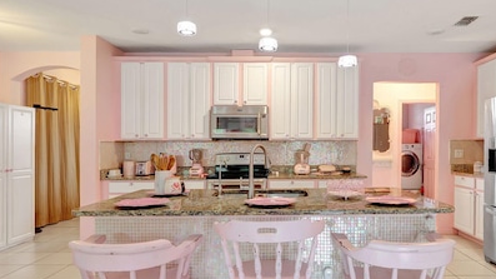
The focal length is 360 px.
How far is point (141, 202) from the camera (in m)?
2.101
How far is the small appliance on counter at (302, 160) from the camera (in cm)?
491.4
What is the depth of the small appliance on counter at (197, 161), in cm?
491.8
